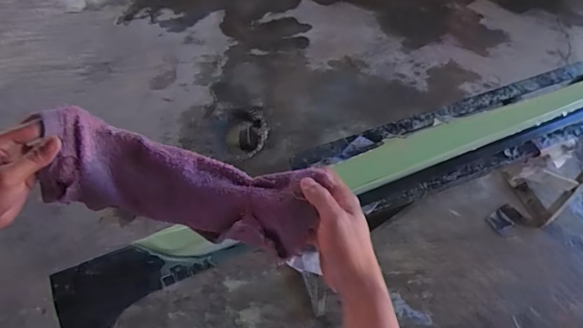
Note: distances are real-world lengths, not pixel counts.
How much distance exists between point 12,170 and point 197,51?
1.900 m

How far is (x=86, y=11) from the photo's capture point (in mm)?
2392

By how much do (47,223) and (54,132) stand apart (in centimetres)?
143.3

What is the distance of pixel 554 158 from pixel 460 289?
0.628 metres

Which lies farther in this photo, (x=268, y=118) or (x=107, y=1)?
(x=107, y=1)

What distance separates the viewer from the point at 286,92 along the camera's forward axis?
204.3cm

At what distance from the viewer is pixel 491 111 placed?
41.54 inches

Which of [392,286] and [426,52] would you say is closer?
[392,286]

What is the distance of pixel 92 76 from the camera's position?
7.093 feet

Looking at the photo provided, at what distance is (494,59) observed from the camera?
2137 millimetres

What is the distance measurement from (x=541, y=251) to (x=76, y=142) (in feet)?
5.460

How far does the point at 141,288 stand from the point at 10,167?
0.470 metres

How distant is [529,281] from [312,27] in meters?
1.608

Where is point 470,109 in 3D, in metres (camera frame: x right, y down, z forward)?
(0.458, -0.140, 1.083)

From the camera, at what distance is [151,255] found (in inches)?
32.81

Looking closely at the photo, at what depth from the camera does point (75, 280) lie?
81.3 cm

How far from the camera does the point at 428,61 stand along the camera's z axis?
2164 millimetres

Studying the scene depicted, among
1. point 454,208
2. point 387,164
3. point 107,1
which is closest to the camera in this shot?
point 387,164

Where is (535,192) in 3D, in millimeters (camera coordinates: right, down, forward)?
(1043, 123, 1809)

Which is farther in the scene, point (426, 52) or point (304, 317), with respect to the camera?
point (426, 52)

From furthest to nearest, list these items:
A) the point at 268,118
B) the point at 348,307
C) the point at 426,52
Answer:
1. the point at 426,52
2. the point at 268,118
3. the point at 348,307

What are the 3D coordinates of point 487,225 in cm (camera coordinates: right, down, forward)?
(76.8, 24.0, 165.7)

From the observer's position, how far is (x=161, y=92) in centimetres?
205.0
